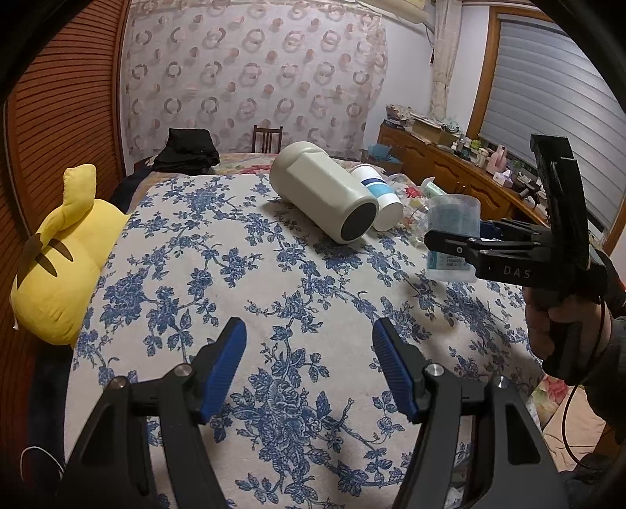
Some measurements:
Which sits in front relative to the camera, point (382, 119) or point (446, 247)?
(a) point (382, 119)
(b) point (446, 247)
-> (b)
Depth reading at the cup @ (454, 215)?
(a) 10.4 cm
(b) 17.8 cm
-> (b)
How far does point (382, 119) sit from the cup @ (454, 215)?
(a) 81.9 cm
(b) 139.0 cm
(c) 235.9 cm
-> (c)
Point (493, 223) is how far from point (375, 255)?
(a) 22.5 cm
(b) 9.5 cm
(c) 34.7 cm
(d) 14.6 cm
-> (d)
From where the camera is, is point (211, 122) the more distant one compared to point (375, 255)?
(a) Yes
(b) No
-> (a)
